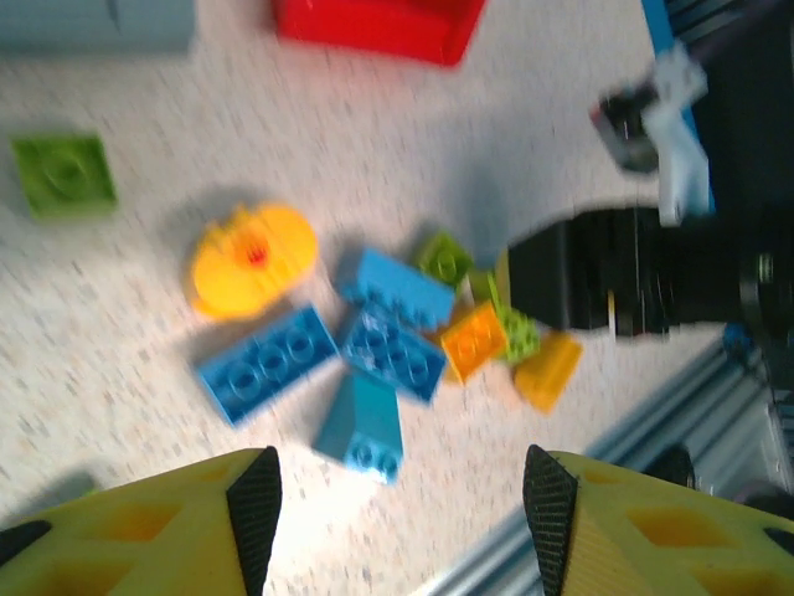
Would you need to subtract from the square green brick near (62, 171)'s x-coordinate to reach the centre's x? no
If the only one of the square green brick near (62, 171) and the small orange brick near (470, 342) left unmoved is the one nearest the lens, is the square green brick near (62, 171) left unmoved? yes
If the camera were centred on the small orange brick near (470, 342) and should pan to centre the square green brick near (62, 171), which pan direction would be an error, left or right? right
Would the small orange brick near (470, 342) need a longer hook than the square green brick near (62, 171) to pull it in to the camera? yes
